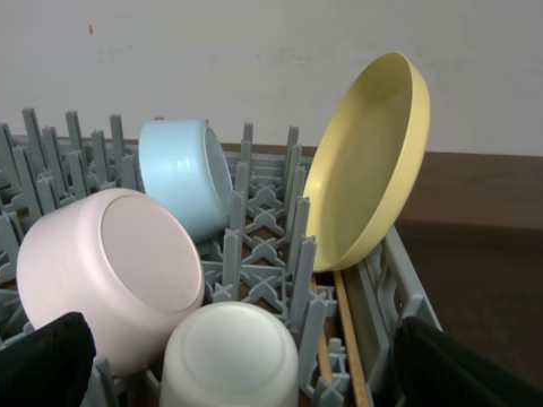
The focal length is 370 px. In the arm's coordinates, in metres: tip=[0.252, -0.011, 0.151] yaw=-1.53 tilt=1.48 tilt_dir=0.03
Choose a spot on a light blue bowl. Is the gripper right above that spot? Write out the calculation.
Light blue bowl: at (184, 167)
Spot straight below the gripper: below the picture
Offset right in the picture ≈ -0.042 m
Offset up in the picture ≈ 0.195 m
Picture right, in the arm's axes = (cos(yaw), sin(yaw)) = (cos(-1.53), sin(-1.53)) = (0.041, -0.999)
Picture up, in the arm's axes = (-sin(yaw), cos(yaw)) = (0.999, 0.041)
Move = offset right × picture right + offset up × picture up = -0.042 × (0.041, -0.999) + 0.195 × (0.999, 0.041) = (0.193, 0.050) m
Goal = tip + move = (0.252, -0.011) + (0.193, 0.050) = (0.445, 0.039) m
Length of the move = √(0.193² + 0.050²) = 0.199 m
Lined up (within 0.02 m)? 0.199 ≥ 0.02, so no
